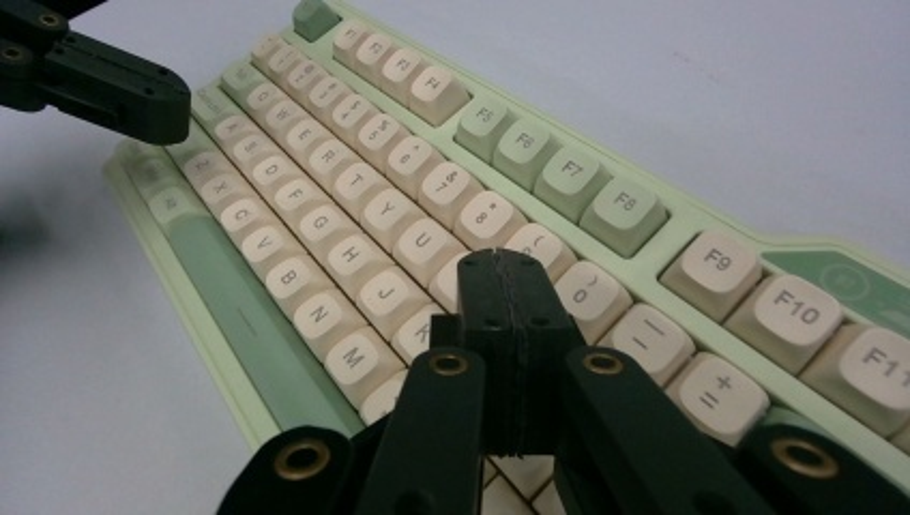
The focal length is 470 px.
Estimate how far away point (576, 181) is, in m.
0.137
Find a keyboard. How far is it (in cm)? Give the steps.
Location: (361, 166)
Edges: (124, 212), (886, 264)
Size in the image = √((886 − 124)² + (264 − 212)²) = 764 px
Real size ≈ 25.7 cm
Depth = focal length × real size ÷ size in the image = 470 × 25.7 ÷ 764 = 15.8 cm
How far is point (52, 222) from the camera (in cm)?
23.4
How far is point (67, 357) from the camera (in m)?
0.187
